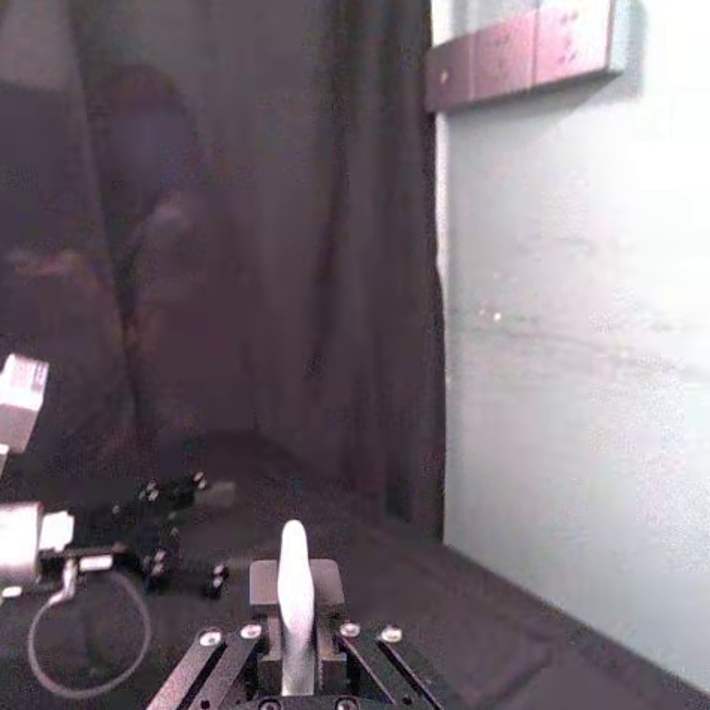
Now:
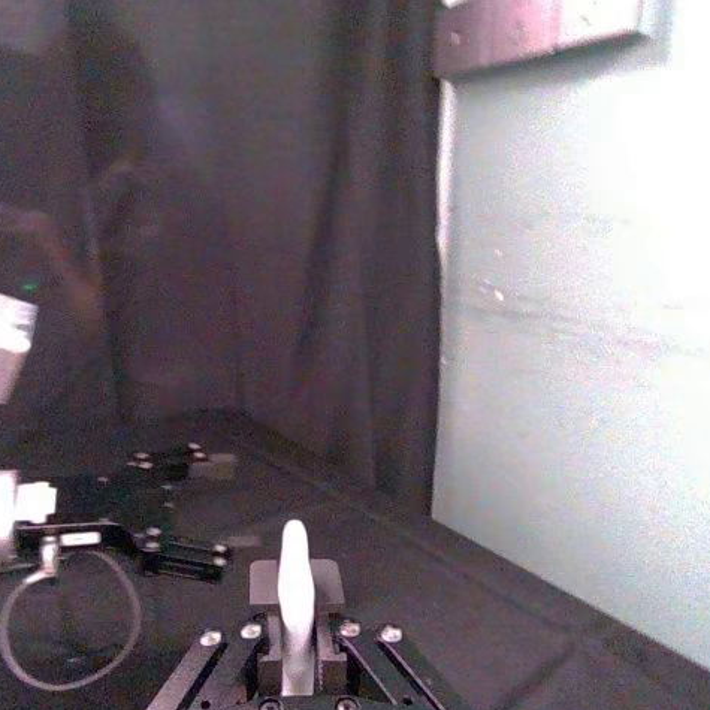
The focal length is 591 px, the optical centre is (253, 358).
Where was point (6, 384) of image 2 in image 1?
[26, 435]
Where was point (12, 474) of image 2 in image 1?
[36, 506]
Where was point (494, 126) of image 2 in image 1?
[485, 155]
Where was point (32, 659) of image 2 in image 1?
[56, 670]
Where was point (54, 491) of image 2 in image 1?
[72, 521]
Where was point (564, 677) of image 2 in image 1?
[538, 684]
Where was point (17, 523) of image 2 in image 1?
[40, 551]
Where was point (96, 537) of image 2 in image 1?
[108, 562]
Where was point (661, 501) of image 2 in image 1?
[659, 513]
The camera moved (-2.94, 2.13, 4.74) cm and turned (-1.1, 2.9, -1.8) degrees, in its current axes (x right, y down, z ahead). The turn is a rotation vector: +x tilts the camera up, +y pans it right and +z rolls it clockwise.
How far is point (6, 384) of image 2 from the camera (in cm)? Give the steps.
In image 1: (26, 435)
Lens distortion: small
Without the rotation = (26, 435) rotated by (1.1, -2.9, 1.8) degrees = (-11, 417)
Shift in y = 417 − 384 = 33 px
Pixels from centre = 417 − 358 = 59 px
Depth = (focal length × move down − pixels from centre × move ahead) ÷ shift = (591 × 2.13 − 59 × 4.74) ÷ 33 = (1258.83 − 279.66) ÷ 33 = 979.17 ÷ 33 = 29.7 cm
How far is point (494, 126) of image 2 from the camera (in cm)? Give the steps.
In image 1: (485, 155)
Lens distortion: small
Without the rotation = (485, 155) rotated by (1.1, -2.9, 1.8) degrees = (459, 153)
Shift in x = 459 − 494 = -35 px
Pixels from centre = 459 − 253 = 206 px
Depth = (focal length × move right − pixels from centre × move ahead) ÷ shift = (591 × (-2.94) − 206 × 4.74) ÷ (-35) = (-1737.54 − 976.44) ÷ (-35) = -2713.98 ÷ (-35) = 77.5 cm
